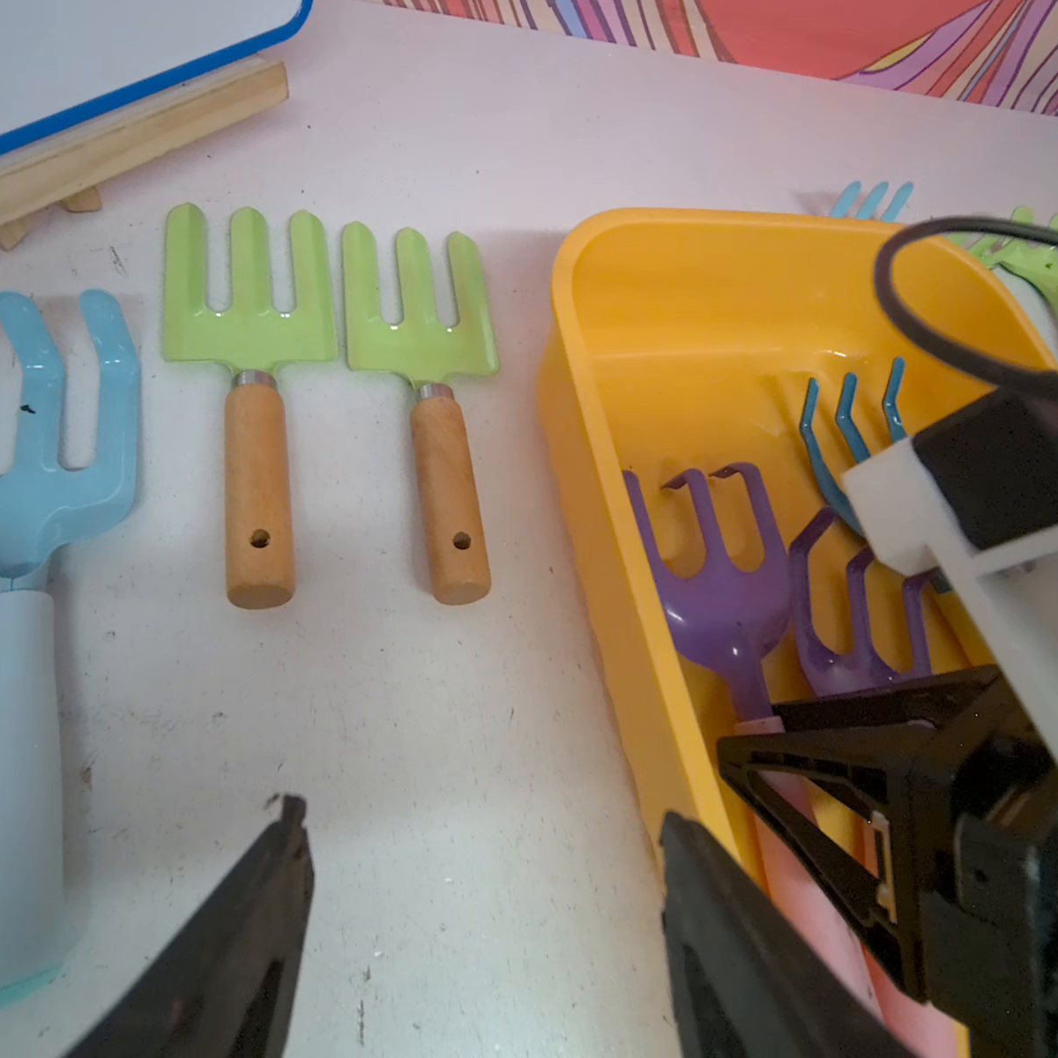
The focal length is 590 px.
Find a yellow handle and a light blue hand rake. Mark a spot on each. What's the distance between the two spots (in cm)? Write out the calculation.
Yellow handle: pixel (457, 553), depth ≈ 21.3 cm
Light blue hand rake: pixel (11, 516), depth ≈ 20.1 cm
Offset in the image plane ≈ 15.2 cm
Depth offset = 21.3 - 20.1 = 1.2 cm
Total distance = sqrt(offset in the image plane^2 + depth offset^2) = sqrt(15.2^2 + 1.2^2) = 15.2 cm
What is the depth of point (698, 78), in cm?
43.5
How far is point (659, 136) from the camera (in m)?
0.392
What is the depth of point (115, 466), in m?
0.216
